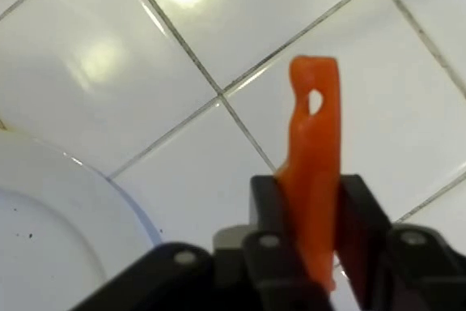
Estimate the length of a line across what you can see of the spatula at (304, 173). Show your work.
Real span ~ 1.7 cm
Opposite edges: (277, 172), (340, 175)
Span in the image = sqrt((340 - 277)**2 + (175 - 172)**2) = 63 px
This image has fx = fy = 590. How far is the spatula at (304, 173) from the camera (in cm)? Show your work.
Distance = focal length * real span / span in the image = 590 * 1.7 / 63 = 15.9 cm
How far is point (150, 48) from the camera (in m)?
0.330
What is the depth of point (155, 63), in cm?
32.9
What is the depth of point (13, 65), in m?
0.340
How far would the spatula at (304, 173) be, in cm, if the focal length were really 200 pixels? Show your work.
Distance = focal length * real span / span in the image = 200 * 1.7 / 63 = 5.4 cm
